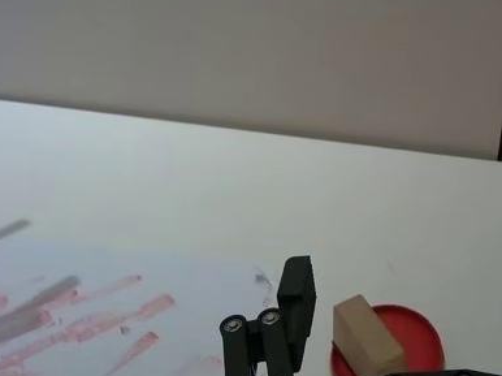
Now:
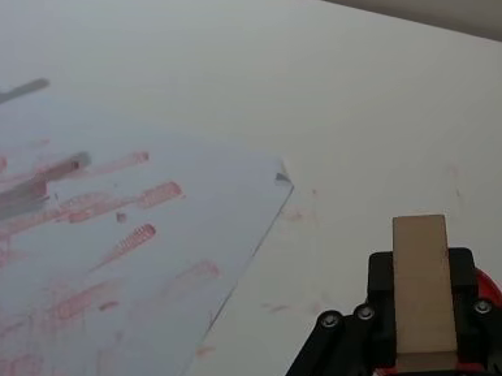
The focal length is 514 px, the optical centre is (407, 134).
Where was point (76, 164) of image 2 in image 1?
[74, 292]
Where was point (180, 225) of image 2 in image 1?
[177, 328]
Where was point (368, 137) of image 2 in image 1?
[323, 237]
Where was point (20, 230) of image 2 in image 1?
[30, 355]
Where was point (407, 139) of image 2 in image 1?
[354, 235]
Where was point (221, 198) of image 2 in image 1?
[210, 301]
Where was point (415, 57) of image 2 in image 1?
[351, 171]
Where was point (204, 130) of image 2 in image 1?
[186, 249]
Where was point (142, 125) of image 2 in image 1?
[130, 252]
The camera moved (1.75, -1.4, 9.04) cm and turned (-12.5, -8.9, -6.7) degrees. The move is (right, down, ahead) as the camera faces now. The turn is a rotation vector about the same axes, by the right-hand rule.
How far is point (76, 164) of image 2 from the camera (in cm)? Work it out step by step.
Same point in image 1: (74, 292)
Lens distortion: small
Without the rotation = (74, 292) rotated by (12.5, 8.9, 6.7) degrees = (178, 137)
Parallax in x = 178 - 76 = 102 px
Pixels from centre = 178 - 407 = -229 px
Depth = (focal length * move right - pixels from centre * move ahead) / parallax = (514 * 1.75 - (-229) * 9.04) / 102 = (899.5 - (-2070.16)) / 102 = 2969.66 / 102 = 29.1 cm
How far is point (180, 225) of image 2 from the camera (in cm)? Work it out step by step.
Same point in image 1: (177, 328)
Lens distortion: small
Without the rotation = (177, 328) rotated by (12.5, 8.9, 6.7) degrees = (263, 181)
Parallax in x = 263 - 180 = 83 px
Pixels from centre = 263 - 407 = -144 px
Depth = (focal length * move right - pixels from centre * move ahead) / parallax = (514 * 1.75 - (-144) * 9.04) / 83 = (899.5 - (-1301.76)) / 83 = 2201.26 / 83 = 26.5 cm
